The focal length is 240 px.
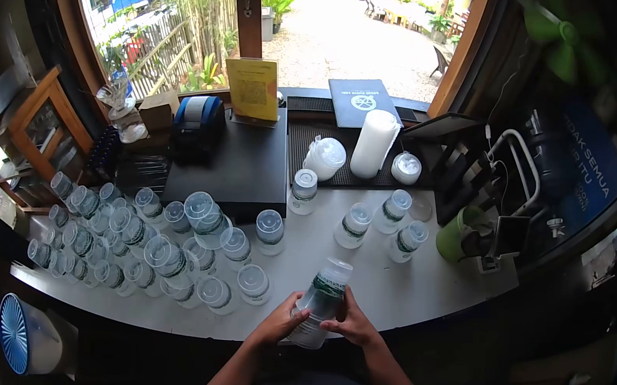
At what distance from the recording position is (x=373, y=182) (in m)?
0.768

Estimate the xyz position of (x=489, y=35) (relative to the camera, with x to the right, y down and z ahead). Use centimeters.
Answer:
(61.7, -53.2, 48.8)

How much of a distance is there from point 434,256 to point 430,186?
267 mm

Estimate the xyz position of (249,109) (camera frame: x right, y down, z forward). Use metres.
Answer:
(-0.178, -0.256, 0.687)

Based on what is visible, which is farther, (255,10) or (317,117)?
(317,117)

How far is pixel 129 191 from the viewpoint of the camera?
2.054ft

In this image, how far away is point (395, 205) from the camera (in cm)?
58.0

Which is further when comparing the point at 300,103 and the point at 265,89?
the point at 300,103

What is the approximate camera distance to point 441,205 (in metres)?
0.709

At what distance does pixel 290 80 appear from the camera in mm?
3017

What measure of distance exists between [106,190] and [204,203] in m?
0.410

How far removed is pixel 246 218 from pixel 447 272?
24.18 inches

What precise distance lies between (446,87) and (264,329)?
99.6 centimetres

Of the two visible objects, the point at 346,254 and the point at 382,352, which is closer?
the point at 382,352

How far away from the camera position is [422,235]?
536 mm

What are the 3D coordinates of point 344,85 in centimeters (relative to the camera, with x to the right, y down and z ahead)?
(14.8, -43.7, 89.8)

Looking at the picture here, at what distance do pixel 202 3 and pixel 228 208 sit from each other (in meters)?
2.711

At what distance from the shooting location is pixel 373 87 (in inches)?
35.17

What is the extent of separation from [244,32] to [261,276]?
0.701 meters

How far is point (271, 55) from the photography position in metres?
3.275

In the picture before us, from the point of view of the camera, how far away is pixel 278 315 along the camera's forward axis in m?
0.419
